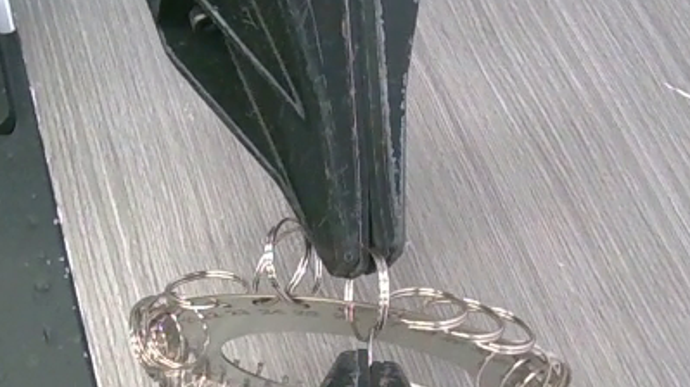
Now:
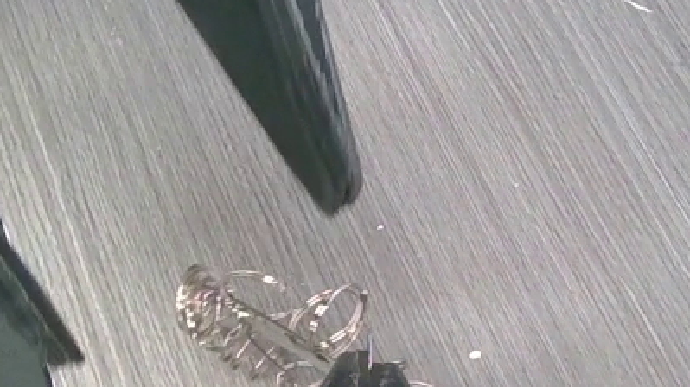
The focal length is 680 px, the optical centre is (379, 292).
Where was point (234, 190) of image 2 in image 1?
[290, 260]
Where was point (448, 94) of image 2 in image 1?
[498, 174]
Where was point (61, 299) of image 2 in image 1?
[123, 357]
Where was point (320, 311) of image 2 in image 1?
hidden
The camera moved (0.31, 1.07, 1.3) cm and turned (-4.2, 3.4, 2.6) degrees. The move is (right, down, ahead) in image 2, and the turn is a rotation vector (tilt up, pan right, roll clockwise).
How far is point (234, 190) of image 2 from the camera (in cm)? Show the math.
Same point in image 1: (290, 260)
Lens distortion: small
Without the rotation = (290, 260) rotated by (4.2, -3.4, -2.6) degrees = (245, 214)
Disparity in y = 214 - 190 = 24 px
Pixels from centre = 214 - 292 = -78 px
Depth = (focal length * move down - pixels from centre * move ahead) / disparity = (680 * 1.07 - (-78) * 1.3) / 24 = (727.6 - (-101.4)) / 24 = 829 / 24 = 34.5 cm
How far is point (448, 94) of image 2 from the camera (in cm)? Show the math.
Same point in image 1: (498, 174)
Lens distortion: small
Without the rotation = (498, 174) rotated by (4.2, -3.4, -2.6) degrees = (452, 119)
Disparity in y = 119 - 94 = 25 px
Pixels from centre = 119 - 292 = -173 px
Depth = (focal length * move down - pixels from centre * move ahead) / disparity = (680 * 1.07 - (-173) * 1.3) / 25 = (727.6 - (-224.9)) / 25 = 952.5 / 25 = 38.1 cm
